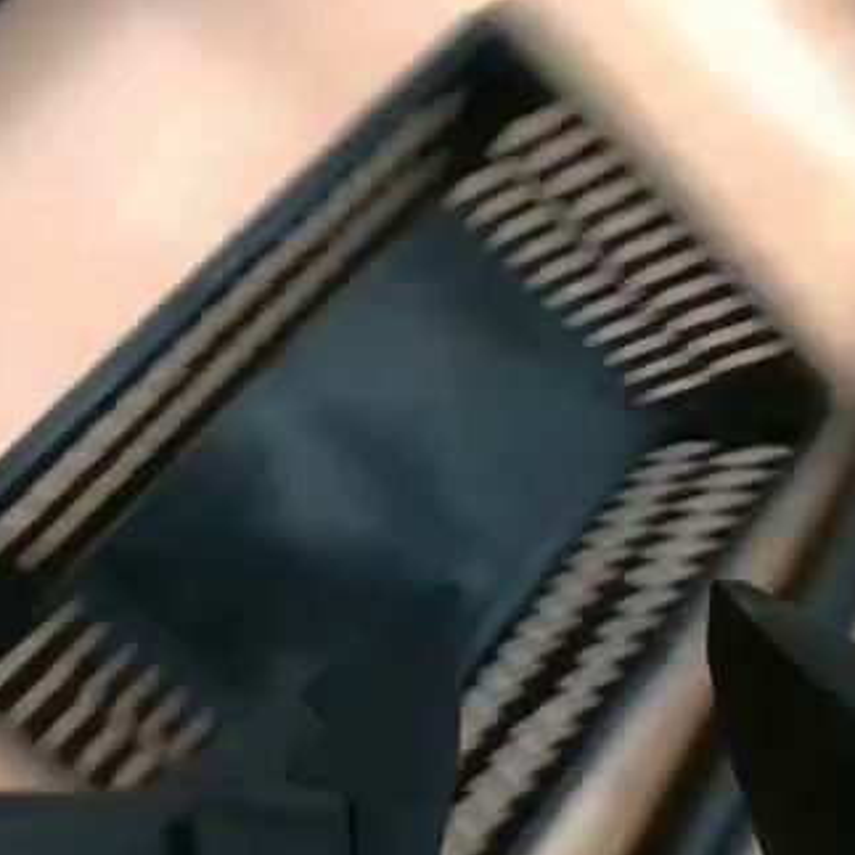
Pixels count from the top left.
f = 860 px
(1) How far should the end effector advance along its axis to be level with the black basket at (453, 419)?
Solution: 98 millimeters
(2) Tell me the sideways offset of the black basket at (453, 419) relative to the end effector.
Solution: Left: 22 millimeters
